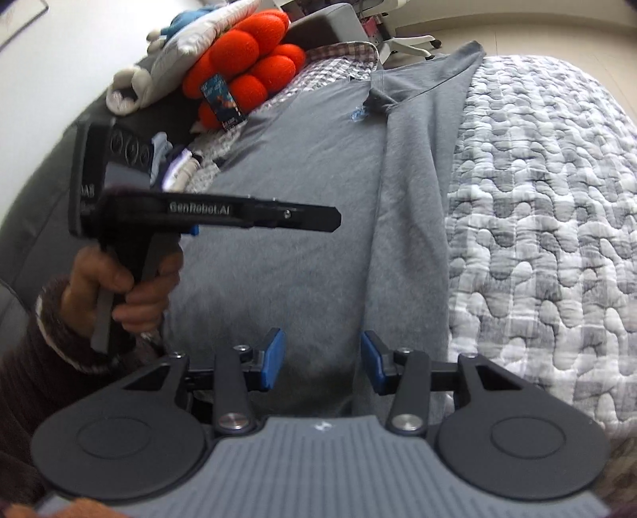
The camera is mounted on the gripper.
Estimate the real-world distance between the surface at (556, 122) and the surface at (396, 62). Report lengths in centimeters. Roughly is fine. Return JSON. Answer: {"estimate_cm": 158}
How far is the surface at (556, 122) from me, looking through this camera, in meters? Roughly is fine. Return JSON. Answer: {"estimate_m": 0.19}
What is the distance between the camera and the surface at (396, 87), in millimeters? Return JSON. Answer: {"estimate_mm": 352}
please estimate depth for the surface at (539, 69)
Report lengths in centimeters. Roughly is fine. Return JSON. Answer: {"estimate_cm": 24}
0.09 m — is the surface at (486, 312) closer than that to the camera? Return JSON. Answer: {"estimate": false}
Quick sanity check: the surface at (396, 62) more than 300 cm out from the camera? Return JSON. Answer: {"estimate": false}
